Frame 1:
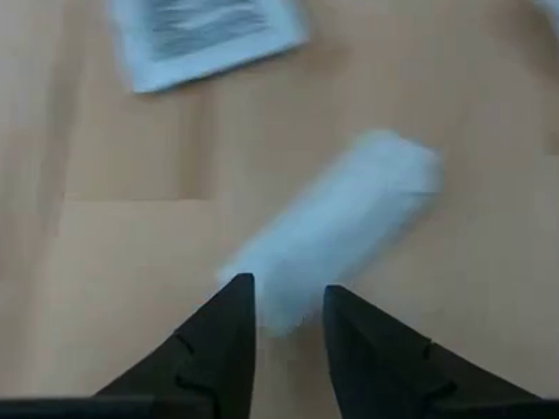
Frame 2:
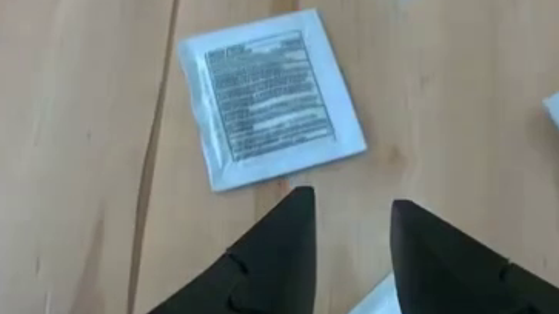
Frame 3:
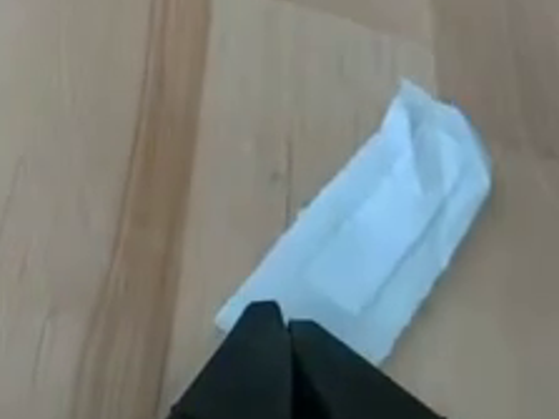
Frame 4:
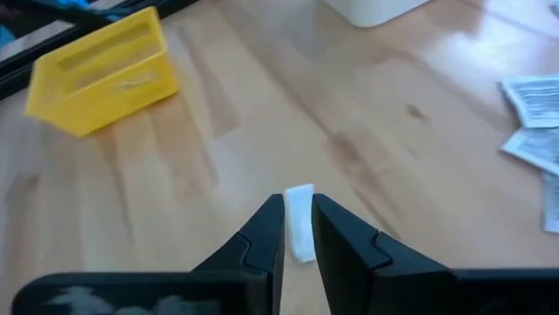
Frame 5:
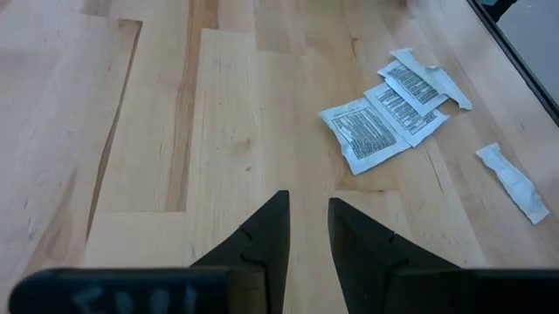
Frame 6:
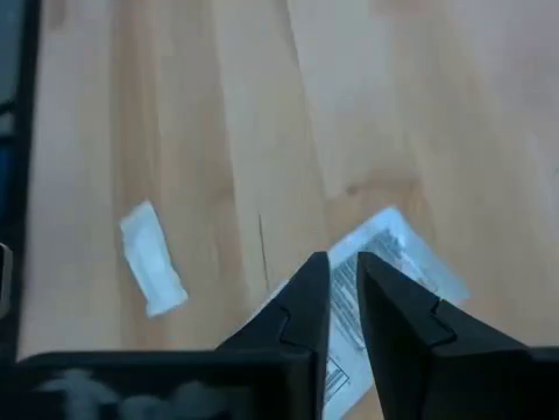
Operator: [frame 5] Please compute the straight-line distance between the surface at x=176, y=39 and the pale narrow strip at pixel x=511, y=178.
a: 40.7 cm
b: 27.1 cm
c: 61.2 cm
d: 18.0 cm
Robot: b
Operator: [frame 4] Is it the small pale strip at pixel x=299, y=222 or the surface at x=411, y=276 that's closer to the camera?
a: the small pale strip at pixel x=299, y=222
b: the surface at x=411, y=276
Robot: b
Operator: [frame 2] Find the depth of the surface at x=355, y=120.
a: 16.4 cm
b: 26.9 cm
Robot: a
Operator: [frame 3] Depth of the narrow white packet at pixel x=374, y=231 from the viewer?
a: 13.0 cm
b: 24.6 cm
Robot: a
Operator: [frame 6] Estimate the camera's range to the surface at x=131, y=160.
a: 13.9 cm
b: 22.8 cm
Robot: b
